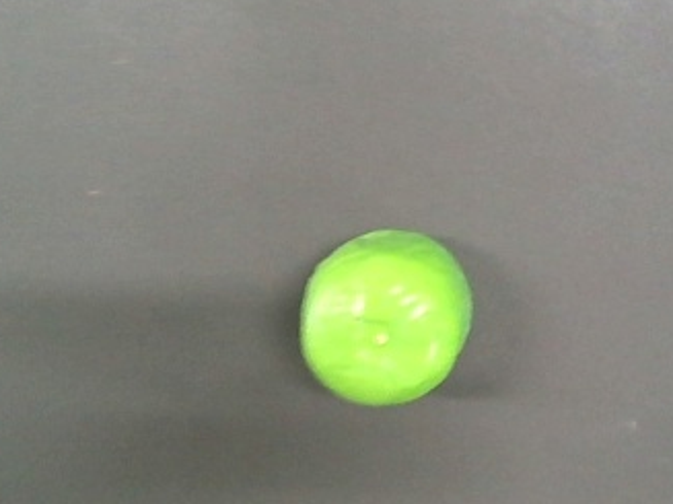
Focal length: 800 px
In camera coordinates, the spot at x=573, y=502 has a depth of 397 mm.
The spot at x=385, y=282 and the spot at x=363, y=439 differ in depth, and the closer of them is the spot at x=385, y=282.
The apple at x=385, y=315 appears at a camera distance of 321 mm.
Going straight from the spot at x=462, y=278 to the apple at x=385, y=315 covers 50 mm.
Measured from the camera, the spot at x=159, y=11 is 381 mm away.
